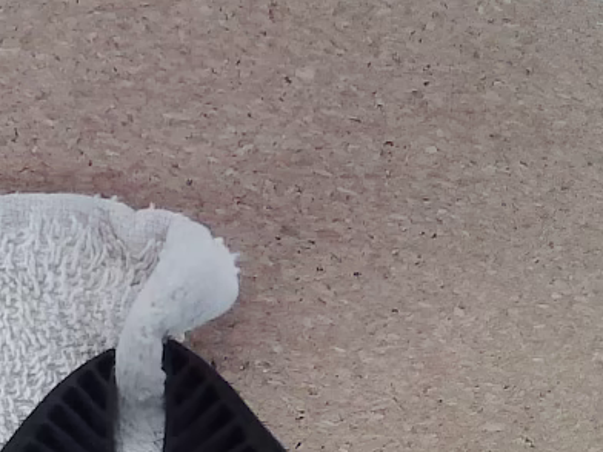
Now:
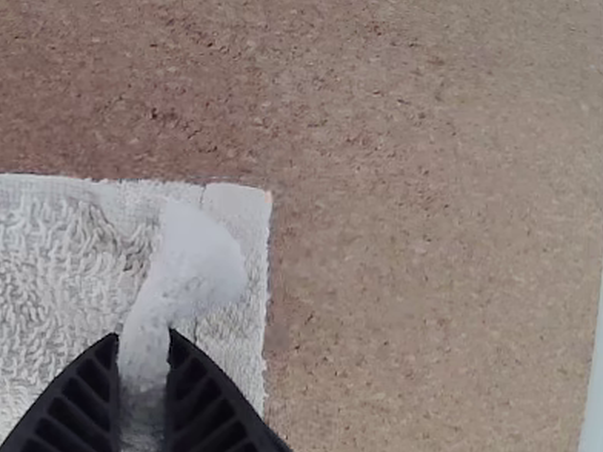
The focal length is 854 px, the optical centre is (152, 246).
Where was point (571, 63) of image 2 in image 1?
out of view
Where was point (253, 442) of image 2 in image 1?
on the gripper
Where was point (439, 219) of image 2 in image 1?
out of view
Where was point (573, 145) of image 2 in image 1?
out of view
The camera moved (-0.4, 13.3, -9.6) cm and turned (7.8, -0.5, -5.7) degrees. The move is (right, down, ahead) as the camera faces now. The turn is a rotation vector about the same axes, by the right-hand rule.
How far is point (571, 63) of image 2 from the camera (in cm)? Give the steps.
Match in image 1: out of view, so can't triangulate
Estimated depth: about 21.5 cm
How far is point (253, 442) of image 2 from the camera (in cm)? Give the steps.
Match in image 1: it moves with the camera, so can't triangulate
Estimated depth: about 11.5 cm
